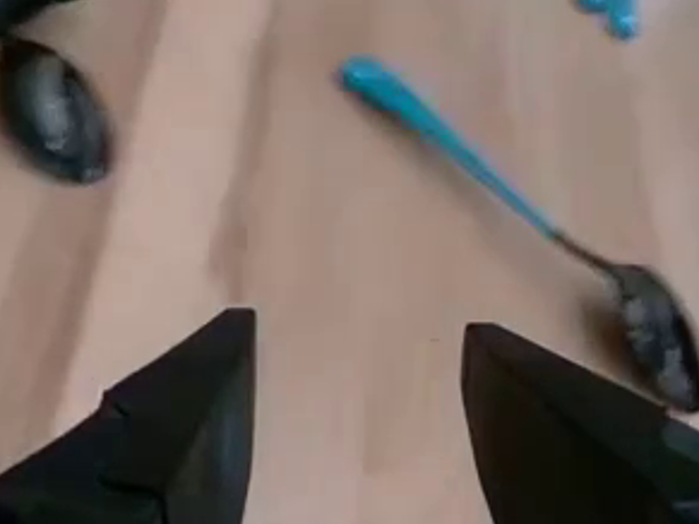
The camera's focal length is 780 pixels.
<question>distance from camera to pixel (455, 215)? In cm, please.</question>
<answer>31.6</answer>
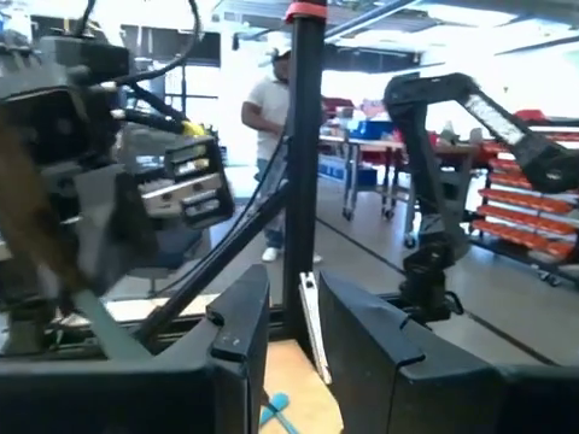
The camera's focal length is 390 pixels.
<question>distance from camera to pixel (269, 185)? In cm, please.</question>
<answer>55.2</answer>
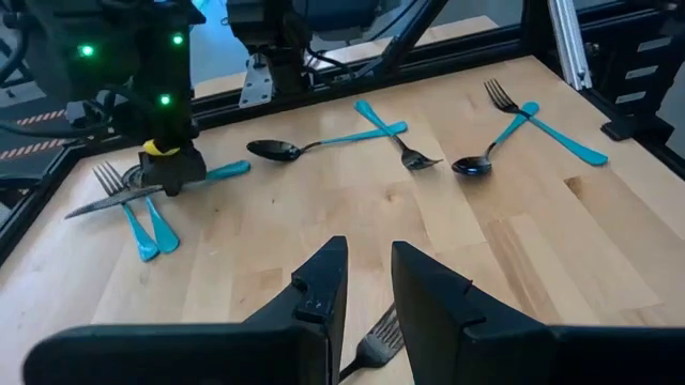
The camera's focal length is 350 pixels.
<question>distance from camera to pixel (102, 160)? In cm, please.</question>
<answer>53.4</answer>
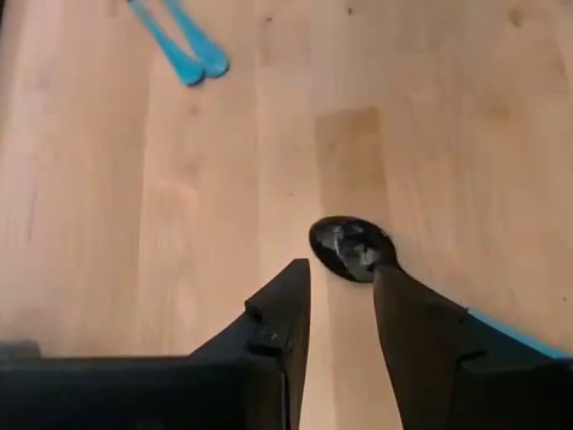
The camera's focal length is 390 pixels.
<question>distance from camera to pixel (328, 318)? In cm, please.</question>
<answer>25.8</answer>
